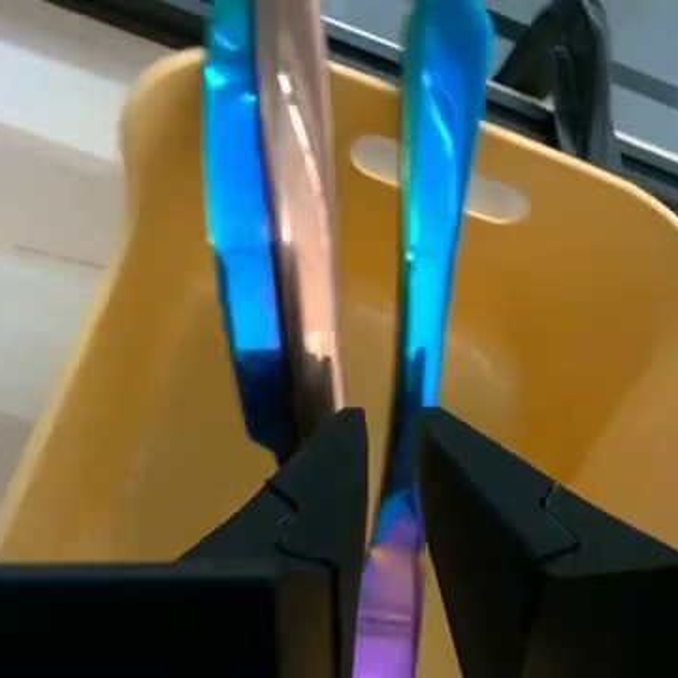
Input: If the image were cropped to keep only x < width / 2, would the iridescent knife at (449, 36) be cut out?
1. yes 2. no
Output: 1. yes
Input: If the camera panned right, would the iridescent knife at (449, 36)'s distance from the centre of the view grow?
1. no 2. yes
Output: 1. no
